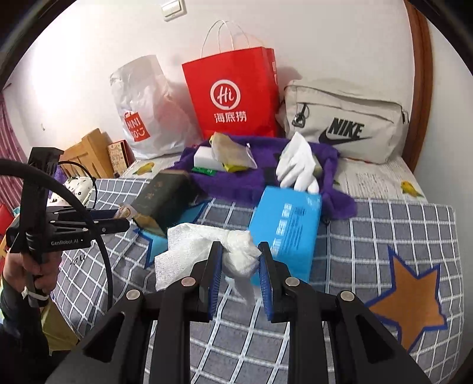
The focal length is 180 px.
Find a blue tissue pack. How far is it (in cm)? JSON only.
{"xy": [286, 218], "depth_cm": 22.4}
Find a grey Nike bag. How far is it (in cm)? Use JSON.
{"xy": [340, 113], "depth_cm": 35.0}
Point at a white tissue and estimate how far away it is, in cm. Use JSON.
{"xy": [189, 242], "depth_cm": 12.9}
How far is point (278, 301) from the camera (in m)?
0.067
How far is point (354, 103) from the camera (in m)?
0.333
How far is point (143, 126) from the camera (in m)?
0.444
